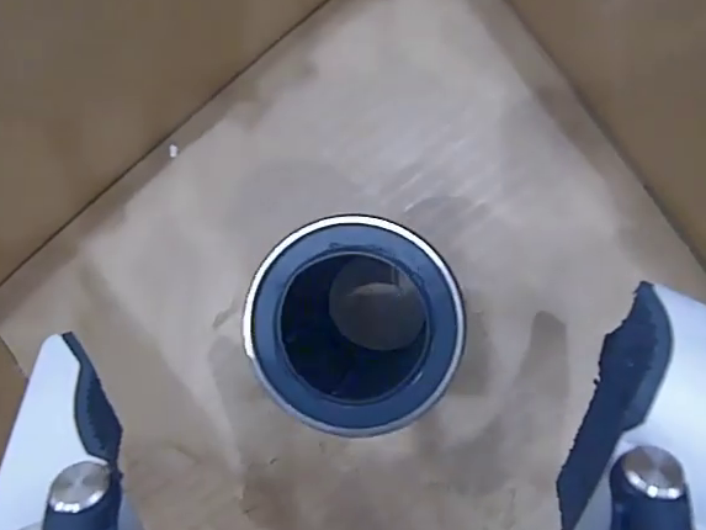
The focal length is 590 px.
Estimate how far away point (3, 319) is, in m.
0.22
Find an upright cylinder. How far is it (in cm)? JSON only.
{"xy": [351, 412], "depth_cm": 13.6}
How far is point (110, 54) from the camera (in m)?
0.15
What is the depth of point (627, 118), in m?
0.17
